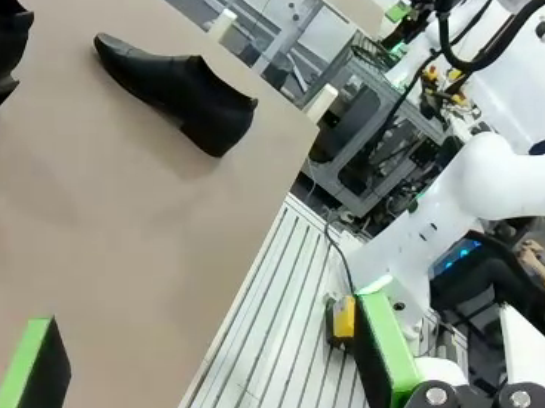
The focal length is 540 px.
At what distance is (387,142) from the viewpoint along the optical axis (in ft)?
9.944

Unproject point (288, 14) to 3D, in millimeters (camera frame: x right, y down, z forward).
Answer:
(152, -1548, 4231)

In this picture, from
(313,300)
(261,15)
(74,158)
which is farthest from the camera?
(261,15)

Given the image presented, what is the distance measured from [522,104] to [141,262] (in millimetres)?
3848

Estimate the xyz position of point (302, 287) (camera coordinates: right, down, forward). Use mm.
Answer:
(56, 151, 968)

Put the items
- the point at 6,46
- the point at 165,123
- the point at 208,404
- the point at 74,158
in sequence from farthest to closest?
the point at 165,123 > the point at 208,404 > the point at 74,158 > the point at 6,46

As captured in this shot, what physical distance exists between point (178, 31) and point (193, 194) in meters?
0.466

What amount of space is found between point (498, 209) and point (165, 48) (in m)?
0.658

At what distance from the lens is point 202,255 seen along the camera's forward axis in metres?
0.639

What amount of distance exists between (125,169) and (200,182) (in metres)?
0.120

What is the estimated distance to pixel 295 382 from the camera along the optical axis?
79.9 cm

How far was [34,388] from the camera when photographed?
11.4cm

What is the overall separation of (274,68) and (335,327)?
2249 millimetres

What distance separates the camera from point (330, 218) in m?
2.955

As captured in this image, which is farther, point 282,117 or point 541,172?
point 282,117

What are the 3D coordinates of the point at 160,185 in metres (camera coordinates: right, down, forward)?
(-0.142, -0.023, 0.676)

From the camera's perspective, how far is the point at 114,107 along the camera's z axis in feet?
2.358

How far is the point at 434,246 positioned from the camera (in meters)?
0.961

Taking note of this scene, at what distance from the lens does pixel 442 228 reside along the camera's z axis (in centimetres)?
94.4

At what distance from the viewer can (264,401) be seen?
0.733 meters

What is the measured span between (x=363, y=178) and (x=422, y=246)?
7.183 ft

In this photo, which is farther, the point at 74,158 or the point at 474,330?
the point at 474,330
